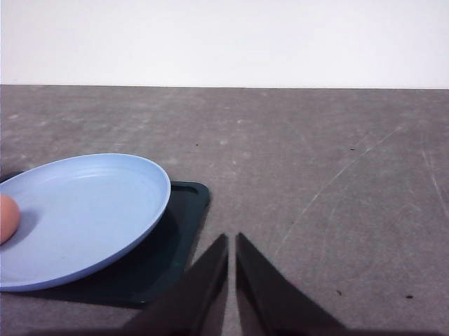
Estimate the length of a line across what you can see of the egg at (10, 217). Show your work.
Actual size ≈ 3.9 cm
Opposite edges: (10, 197), (10, 237)
Size in the image = 237 - 197 = 40 px
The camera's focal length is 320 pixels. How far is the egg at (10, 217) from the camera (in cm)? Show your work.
Distance from the camera = focal length · actual size / size in the image = 320 · 3.9 / 40 = 31.2 cm
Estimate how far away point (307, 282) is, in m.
0.26
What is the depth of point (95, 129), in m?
0.54
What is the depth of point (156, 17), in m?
0.67
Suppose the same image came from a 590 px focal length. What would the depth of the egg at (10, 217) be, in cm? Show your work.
Distance from the camera = focal length · actual size / size in the image = 590 · 3.9 / 40 = 57.5 cm
